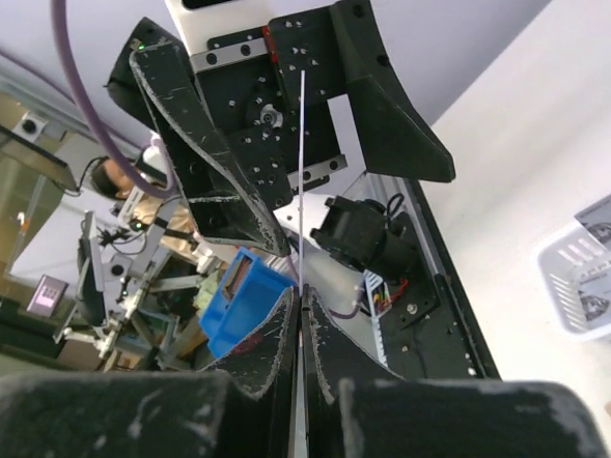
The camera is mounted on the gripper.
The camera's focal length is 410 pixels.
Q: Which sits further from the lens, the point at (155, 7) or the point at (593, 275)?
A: the point at (155, 7)
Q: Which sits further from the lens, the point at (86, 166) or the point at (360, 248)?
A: the point at (86, 166)
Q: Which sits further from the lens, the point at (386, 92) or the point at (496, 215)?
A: the point at (496, 215)
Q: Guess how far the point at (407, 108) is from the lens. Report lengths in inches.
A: ~8.0 in
